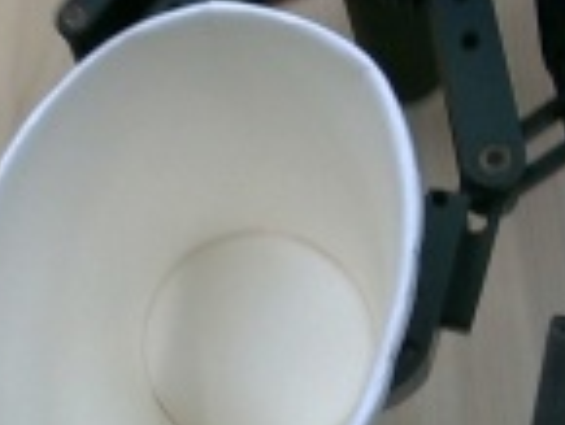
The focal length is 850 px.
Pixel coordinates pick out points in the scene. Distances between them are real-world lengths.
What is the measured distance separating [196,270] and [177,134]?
0.096ft

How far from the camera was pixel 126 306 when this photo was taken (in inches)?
6.10

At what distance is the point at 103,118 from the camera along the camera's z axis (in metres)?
0.137

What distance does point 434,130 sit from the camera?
0.294m

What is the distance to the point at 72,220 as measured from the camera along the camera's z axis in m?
0.142

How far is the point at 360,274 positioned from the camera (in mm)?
149

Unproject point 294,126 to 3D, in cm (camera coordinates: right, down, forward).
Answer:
(0.1, -1.3, 13.9)

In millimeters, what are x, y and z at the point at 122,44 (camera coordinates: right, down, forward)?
(-24, -26, 129)

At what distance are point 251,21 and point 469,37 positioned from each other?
0.195 ft

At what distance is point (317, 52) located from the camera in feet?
0.407

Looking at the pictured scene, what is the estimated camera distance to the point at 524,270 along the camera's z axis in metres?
0.266

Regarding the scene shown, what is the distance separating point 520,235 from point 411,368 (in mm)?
133

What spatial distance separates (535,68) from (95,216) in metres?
0.207

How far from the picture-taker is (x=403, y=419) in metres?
0.238

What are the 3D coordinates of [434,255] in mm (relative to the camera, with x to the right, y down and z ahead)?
(25, 8, 157)

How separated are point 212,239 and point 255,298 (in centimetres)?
1.4

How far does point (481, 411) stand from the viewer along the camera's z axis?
0.240 m

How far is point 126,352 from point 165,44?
57 millimetres
